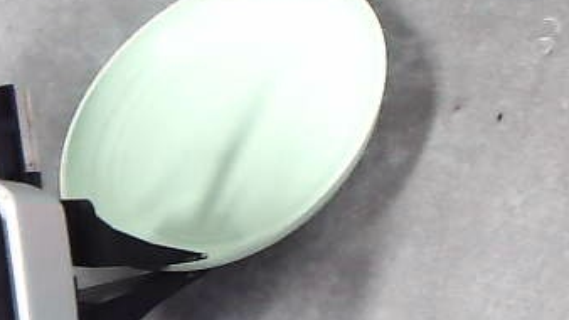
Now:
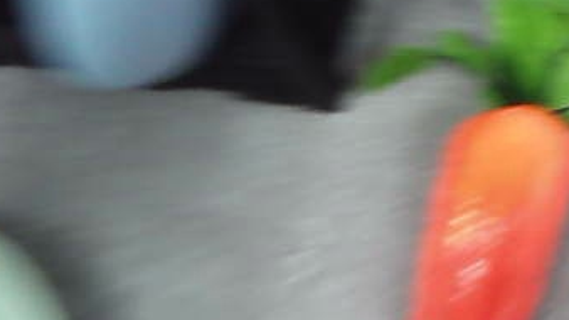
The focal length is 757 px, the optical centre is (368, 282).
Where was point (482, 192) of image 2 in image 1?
out of view
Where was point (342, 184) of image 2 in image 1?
out of view
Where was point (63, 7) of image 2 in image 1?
out of view
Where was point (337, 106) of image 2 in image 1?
out of view
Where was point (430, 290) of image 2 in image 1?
out of view
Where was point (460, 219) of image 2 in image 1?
out of view
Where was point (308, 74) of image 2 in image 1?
out of view
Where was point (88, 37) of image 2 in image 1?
out of view
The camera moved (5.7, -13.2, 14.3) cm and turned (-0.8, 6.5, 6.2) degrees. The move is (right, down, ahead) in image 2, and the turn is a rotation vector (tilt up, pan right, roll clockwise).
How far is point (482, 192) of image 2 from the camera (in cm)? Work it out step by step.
Match in image 1: out of view, so can't triangulate
Estimated depth ≈ 21.7 cm
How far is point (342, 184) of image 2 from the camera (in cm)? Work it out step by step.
Match in image 1: out of view, so can't triangulate
Estimated depth ≈ 26.9 cm
